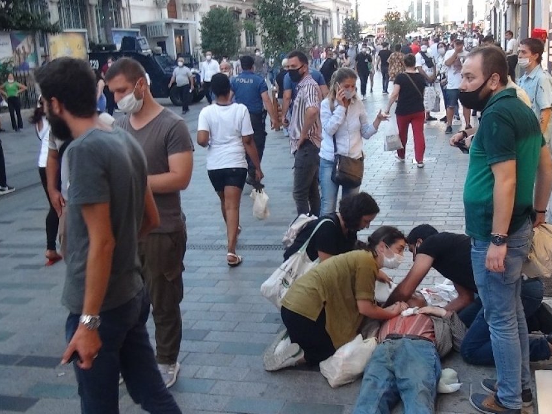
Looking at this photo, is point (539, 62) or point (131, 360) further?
point (539, 62)

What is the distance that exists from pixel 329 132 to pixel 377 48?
3253 cm

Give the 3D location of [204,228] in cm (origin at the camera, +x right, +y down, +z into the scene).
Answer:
(-77, 23, 763)

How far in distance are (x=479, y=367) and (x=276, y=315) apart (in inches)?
60.6

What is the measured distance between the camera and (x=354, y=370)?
384 cm

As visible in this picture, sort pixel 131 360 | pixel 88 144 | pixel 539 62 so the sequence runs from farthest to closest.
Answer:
pixel 539 62, pixel 131 360, pixel 88 144

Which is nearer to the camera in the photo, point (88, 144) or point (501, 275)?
point (88, 144)

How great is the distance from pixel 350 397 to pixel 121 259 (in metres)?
1.69

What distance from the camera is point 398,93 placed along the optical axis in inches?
385

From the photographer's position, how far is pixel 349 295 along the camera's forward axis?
4063 millimetres

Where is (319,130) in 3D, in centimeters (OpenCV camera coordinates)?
(39, -69, 635)

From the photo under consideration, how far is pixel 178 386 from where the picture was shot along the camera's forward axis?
4001 millimetres

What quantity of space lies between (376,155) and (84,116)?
910cm

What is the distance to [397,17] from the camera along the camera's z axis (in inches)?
1865

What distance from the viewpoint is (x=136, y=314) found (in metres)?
2.72

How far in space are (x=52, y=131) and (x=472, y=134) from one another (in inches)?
99.2

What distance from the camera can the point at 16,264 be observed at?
22.1ft

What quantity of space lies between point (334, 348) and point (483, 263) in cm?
118

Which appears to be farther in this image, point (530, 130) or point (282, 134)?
point (282, 134)

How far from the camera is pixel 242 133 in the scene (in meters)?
5.96

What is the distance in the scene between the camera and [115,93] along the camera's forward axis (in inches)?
145

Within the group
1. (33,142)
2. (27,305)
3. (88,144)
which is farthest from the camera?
(33,142)

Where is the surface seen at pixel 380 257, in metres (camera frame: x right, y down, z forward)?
(0.61, 0.30, 4.14)
